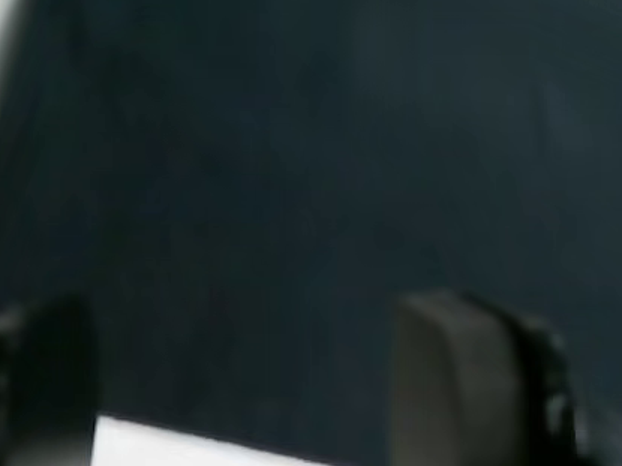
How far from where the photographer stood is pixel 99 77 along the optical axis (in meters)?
0.27

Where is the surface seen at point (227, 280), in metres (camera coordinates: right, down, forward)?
(-0.026, 0.015, 0.245)

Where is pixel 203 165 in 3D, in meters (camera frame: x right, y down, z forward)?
(-0.035, -0.021, 0.268)

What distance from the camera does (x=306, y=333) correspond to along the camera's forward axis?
0.813 ft

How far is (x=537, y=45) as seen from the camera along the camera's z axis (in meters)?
0.41

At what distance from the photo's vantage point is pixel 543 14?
42.8 cm

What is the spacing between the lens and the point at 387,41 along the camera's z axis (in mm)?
354

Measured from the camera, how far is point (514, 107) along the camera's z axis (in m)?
0.37

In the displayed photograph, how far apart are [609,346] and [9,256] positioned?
8.60 inches

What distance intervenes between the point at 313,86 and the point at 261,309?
106 millimetres

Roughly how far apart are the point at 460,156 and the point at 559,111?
0.08 metres

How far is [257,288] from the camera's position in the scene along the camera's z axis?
249 mm

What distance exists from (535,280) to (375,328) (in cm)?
8.2

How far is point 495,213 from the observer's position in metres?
0.32

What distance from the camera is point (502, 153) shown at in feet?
1.14

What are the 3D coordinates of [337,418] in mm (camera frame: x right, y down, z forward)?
(8, 55, 235)
